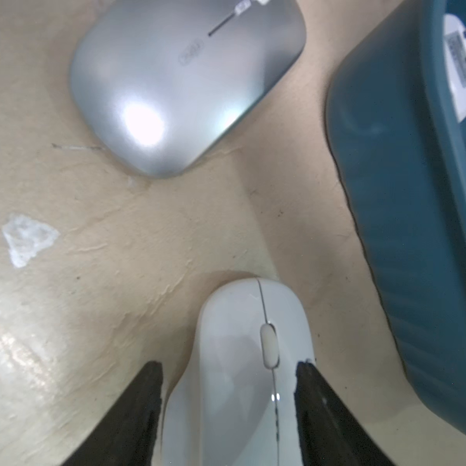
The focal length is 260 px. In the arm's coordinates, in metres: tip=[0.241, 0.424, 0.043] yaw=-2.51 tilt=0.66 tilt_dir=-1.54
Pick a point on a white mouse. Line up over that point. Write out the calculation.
White mouse: at (230, 413)
Where the gripper would land: (230, 379)
Offset right in the image ≈ -0.001 m
Offset up in the image ≈ -0.010 m
Image right, in the arm's axes = (cos(yaw), sin(yaw)) = (cos(-2.51), sin(-2.51)) = (-0.807, -0.590)
Image up, in the arm's axes = (-sin(yaw), cos(yaw)) = (0.590, -0.807)
Move = offset right · image right + offset up · image up = -0.001 · (-0.807, -0.590) + (-0.010) · (0.590, -0.807) = (-0.005, 0.009) m
New position = tip + move = (0.241, 0.424) + (-0.005, 0.009) = (0.236, 0.433) m
Length of the move = √((-0.005)² + 0.009²) = 0.010 m
Lined up already (within 0.02 m)? 0.010 < 0.02, so yes
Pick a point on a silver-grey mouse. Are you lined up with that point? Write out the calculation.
Silver-grey mouse: at (176, 65)
Where the gripper would land: (230, 379)
Offset right in the image ≈ -0.022 m
Offset up in the image ≈ 0.108 m
Image right, in the arm's axes = (cos(yaw), sin(yaw)) = (cos(-2.51), sin(-2.51)) = (-0.807, -0.590)
Image up, in the arm's axes = (-sin(yaw), cos(yaw)) = (0.590, -0.807)
Move = offset right · image right + offset up · image up = -0.022 · (-0.807, -0.590) + 0.108 · (0.590, -0.807) = (0.081, -0.074) m
New position = tip + move = (0.241, 0.424) + (0.081, -0.074) = (0.322, 0.350) m
Length of the move = √(0.081² + (-0.074)²) = 0.110 m
Lined up (within 0.02 m)? 0.110 ≥ 0.02, so no
